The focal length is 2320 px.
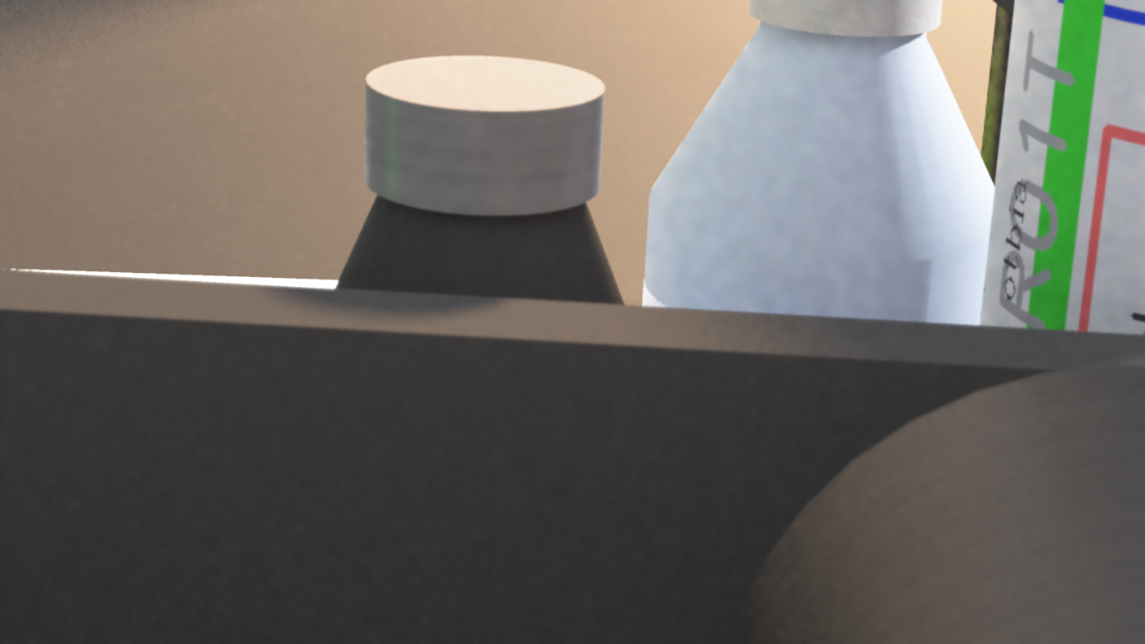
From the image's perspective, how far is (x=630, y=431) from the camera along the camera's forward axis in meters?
0.248

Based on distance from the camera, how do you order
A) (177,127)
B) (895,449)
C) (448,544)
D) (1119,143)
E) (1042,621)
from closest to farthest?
(1042,621) < (895,449) < (448,544) < (1119,143) < (177,127)

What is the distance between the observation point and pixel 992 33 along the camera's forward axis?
1.014 m

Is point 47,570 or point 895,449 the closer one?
point 895,449

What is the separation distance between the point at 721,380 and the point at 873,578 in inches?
2.52

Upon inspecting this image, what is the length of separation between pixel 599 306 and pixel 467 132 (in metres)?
0.033

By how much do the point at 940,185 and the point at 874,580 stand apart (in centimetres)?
17.8

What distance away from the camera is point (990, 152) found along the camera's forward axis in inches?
18.83

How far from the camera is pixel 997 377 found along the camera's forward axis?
0.245 metres

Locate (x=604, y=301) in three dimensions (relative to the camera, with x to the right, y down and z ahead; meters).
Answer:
(0.004, -0.003, 0.293)

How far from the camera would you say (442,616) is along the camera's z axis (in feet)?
0.842

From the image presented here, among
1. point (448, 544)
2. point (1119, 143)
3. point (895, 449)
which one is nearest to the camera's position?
point (895, 449)

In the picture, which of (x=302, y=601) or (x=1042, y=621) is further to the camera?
(x=302, y=601)

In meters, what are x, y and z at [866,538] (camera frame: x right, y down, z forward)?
(0.024, 0.018, 0.189)

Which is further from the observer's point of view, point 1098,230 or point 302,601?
point 1098,230

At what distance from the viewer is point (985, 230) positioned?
0.359 metres

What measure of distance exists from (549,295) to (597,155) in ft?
0.062

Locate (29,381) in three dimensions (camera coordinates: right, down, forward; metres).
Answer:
(-0.058, 0.006, 0.250)

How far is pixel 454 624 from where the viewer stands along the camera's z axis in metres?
0.257

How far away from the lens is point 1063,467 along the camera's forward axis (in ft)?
0.600

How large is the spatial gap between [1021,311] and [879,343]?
71 millimetres

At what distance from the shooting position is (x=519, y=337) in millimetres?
246

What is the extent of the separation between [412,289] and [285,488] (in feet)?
0.134
